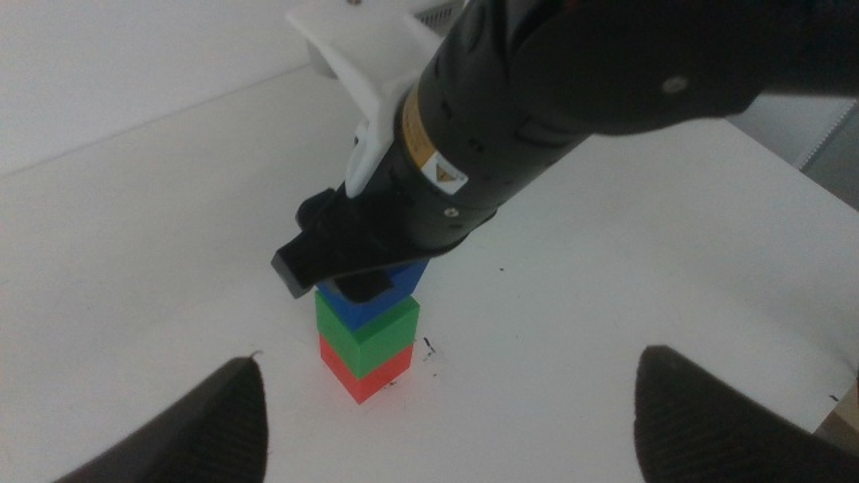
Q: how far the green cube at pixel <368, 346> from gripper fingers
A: 28.9 centimeters.
